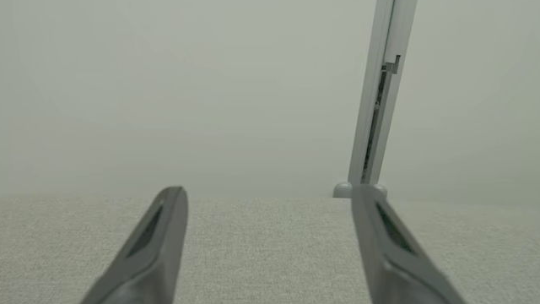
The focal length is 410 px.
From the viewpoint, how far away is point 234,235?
0.391 meters

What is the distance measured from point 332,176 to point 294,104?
0.170 m

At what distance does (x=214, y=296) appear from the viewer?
30.4 cm

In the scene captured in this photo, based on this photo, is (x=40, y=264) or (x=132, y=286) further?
(x=40, y=264)

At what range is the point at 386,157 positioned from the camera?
82.3cm

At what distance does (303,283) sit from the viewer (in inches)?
12.76

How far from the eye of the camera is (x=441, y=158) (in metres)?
0.832

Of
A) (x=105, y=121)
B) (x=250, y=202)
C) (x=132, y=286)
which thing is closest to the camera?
(x=132, y=286)

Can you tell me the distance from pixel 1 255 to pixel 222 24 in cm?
50.1

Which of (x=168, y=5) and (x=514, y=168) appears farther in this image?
(x=514, y=168)

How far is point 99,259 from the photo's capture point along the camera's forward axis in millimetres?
342

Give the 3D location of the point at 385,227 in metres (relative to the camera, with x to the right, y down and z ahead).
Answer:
(0.025, 0.016, 0.088)

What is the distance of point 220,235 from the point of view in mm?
390

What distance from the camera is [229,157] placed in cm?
79.9

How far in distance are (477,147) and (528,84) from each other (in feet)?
0.494

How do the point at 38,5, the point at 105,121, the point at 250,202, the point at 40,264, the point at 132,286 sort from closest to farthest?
the point at 132,286 < the point at 40,264 < the point at 250,202 < the point at 38,5 < the point at 105,121

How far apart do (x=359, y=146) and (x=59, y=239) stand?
0.583 metres

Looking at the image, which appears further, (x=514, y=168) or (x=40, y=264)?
(x=514, y=168)

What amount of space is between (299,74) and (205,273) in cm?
49.7

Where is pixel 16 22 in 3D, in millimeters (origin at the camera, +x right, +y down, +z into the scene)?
(-418, -214, 687)

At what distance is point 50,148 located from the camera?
2.521 feet

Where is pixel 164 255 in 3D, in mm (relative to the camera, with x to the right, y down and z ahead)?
(-21, 21, 84)

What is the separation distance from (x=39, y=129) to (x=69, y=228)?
1.450 ft
